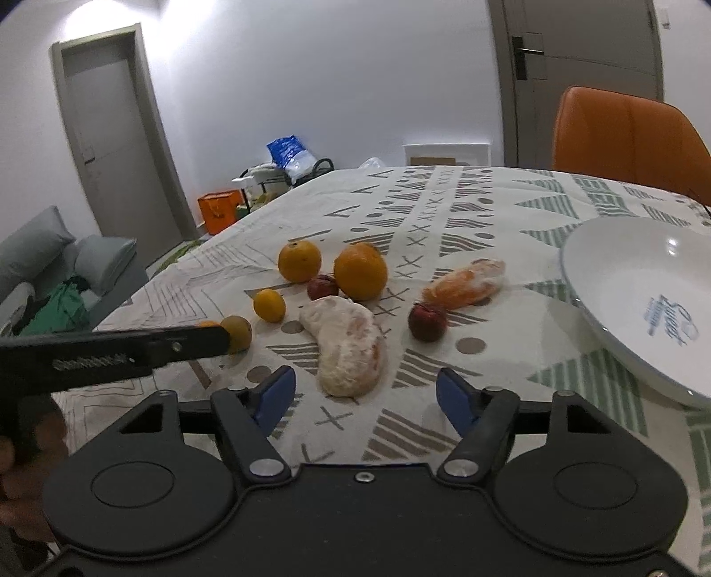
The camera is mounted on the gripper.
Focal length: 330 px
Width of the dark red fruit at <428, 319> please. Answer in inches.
1in.
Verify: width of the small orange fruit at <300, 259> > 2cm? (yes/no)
Yes.
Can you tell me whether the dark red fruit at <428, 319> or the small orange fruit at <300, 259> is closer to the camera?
The dark red fruit.
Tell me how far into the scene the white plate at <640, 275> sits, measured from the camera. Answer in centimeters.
20cm.
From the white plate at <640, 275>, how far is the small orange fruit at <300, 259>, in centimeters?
29cm.
